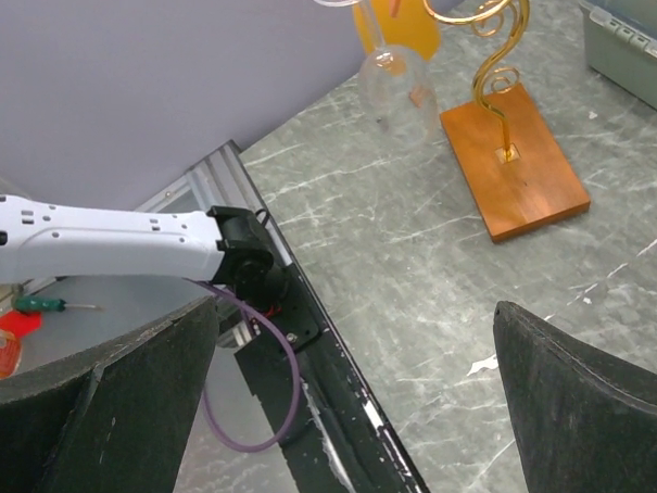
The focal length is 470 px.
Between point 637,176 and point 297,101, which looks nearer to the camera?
point 637,176

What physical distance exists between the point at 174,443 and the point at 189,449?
52.7 centimetres

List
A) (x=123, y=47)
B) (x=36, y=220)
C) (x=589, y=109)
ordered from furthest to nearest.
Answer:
(x=123, y=47), (x=589, y=109), (x=36, y=220)

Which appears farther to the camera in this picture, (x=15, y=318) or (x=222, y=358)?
(x=15, y=318)

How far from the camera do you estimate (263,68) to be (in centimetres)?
74.7

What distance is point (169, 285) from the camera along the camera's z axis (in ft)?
2.38

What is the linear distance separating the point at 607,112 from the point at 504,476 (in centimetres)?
46.5

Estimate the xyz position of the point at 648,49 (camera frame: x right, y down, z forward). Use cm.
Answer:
(34.6, -21.3, 47.7)

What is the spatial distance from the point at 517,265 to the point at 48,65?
637 mm

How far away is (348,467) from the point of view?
0.51 meters

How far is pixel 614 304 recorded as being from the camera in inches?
18.87

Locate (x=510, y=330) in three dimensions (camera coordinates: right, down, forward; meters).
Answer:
(0.050, 0.023, 0.124)

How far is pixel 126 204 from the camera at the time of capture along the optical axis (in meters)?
0.82

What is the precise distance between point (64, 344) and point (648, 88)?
0.89 meters

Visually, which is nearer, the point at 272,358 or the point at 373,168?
the point at 272,358

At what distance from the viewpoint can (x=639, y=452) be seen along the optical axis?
6.3cm

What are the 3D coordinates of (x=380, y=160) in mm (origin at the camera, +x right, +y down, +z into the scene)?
(77, -126, 686)

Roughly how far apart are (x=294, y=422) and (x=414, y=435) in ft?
0.46

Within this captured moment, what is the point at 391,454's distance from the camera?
1.637 ft

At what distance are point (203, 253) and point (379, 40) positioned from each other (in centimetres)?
27.0

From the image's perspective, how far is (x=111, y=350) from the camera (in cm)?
10.2

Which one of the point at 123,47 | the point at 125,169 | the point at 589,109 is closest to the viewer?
the point at 589,109

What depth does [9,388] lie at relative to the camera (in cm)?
8.2
